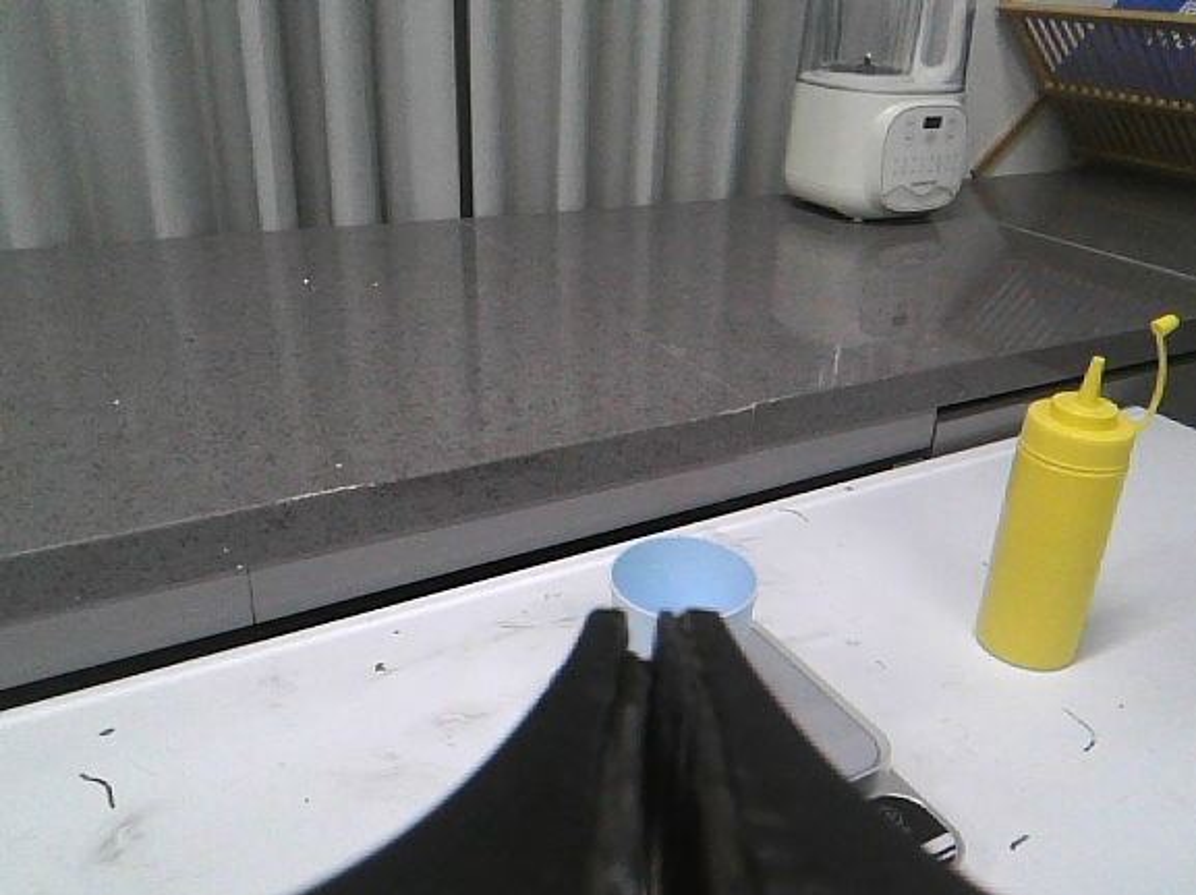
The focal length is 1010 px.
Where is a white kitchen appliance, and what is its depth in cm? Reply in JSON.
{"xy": [877, 133], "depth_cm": 127.2}
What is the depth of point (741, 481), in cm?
82.3
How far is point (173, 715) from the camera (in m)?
0.58
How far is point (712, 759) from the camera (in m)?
0.09
